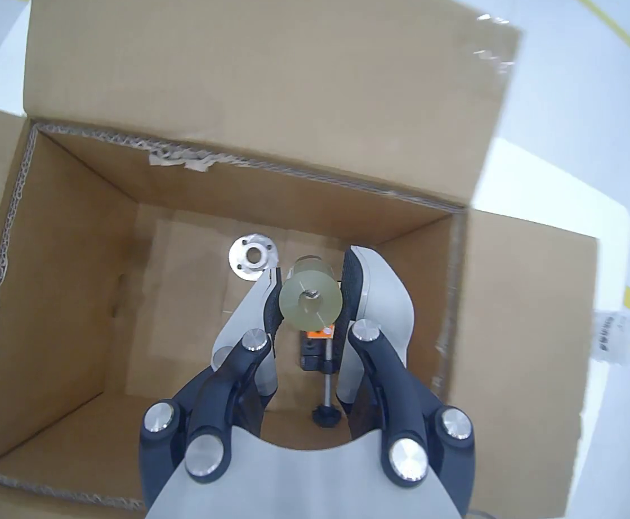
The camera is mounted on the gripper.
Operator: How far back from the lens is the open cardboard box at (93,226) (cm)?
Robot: ~23.9 cm
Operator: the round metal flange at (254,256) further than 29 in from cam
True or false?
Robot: false
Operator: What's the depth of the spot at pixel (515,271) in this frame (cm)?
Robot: ~21.1 cm
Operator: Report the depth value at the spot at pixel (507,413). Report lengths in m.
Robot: ~0.200 m
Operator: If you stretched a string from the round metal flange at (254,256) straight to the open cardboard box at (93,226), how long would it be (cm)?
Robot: ~16.0 cm
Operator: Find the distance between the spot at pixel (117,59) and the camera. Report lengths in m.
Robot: ~0.163 m
